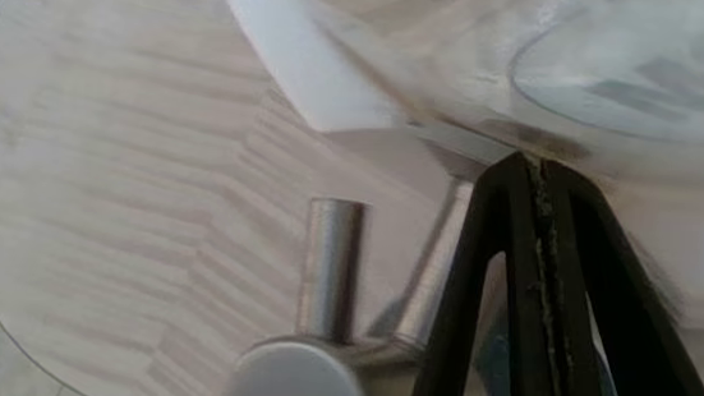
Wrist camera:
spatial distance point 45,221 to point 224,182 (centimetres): 11
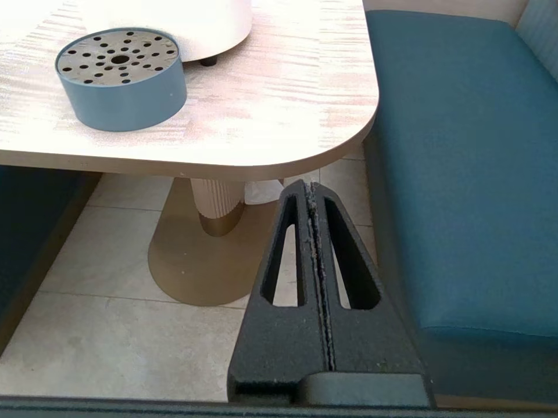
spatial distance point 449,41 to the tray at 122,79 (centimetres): 113
